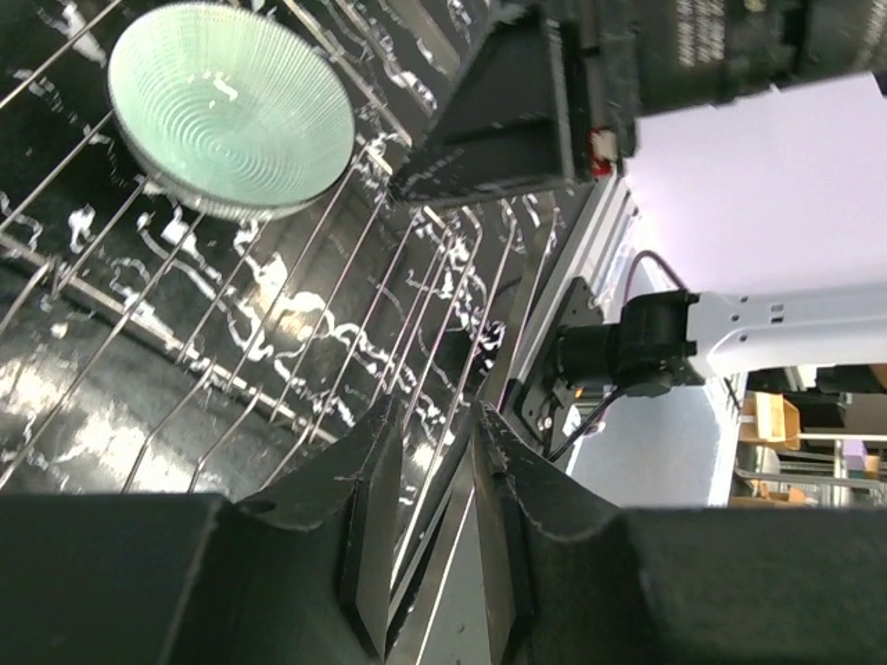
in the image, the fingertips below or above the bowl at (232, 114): below
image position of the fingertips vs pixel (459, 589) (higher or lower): higher
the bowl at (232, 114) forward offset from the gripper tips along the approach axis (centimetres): 20.2
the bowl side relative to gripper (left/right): left
